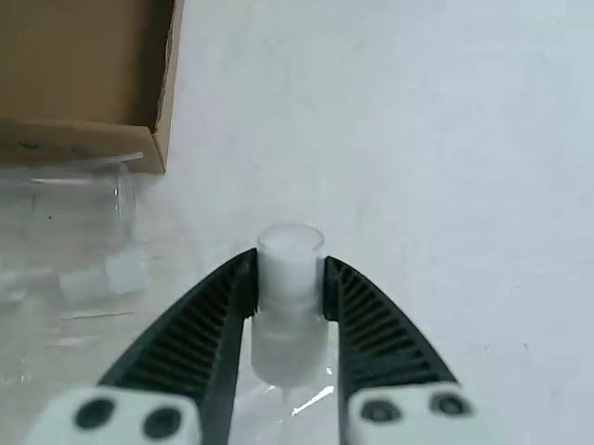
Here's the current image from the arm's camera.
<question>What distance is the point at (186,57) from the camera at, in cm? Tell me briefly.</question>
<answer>Along the camera's viewing axis, the point at (186,57) is 28.5 cm out.</answer>
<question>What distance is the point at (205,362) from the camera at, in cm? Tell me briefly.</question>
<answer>Along the camera's viewing axis, the point at (205,362) is 9.3 cm out.</answer>
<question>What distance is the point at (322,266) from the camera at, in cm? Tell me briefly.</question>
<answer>Along the camera's viewing axis, the point at (322,266) is 13.5 cm out.</answer>
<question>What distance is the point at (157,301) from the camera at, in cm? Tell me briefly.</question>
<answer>Along the camera's viewing axis, the point at (157,301) is 23.3 cm out.</answer>
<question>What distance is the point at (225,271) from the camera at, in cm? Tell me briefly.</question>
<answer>Along the camera's viewing axis, the point at (225,271) is 12.5 cm out.</answer>
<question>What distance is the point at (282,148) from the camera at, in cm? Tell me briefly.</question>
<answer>Along the camera's viewing axis, the point at (282,148) is 28.6 cm out.</answer>
